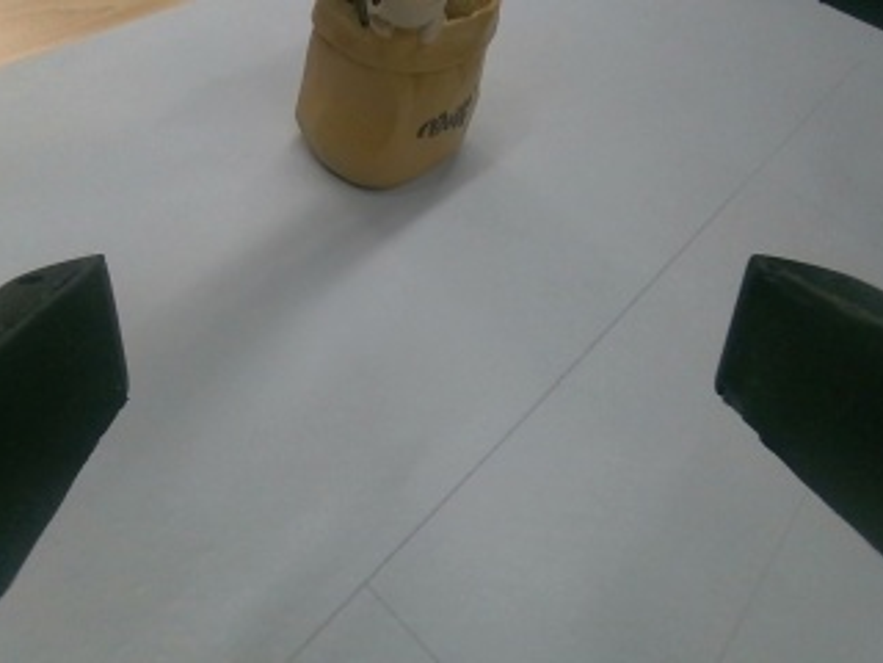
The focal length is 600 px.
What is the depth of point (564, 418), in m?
0.225
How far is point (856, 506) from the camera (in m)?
0.068
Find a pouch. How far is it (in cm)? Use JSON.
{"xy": [393, 95], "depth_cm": 23.8}
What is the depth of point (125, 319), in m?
0.224
